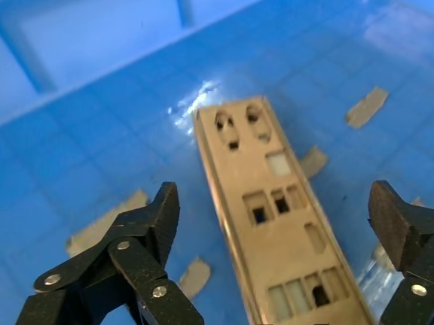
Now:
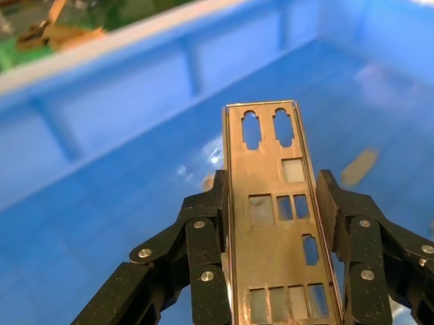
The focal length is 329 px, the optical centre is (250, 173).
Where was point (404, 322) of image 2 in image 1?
hidden
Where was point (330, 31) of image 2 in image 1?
out of view
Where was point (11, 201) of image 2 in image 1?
out of view
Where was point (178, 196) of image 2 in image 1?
[161, 135]
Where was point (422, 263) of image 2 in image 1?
on the gripper
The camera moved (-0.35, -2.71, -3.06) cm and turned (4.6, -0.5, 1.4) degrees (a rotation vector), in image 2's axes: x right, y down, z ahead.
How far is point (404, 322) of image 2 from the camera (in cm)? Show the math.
In image 1: hidden, so can't triangulate
Estimated depth ≈ 19.3 cm
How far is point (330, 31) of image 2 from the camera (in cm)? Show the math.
In image 1: out of view, so can't triangulate
Estimated depth ≈ 41.6 cm
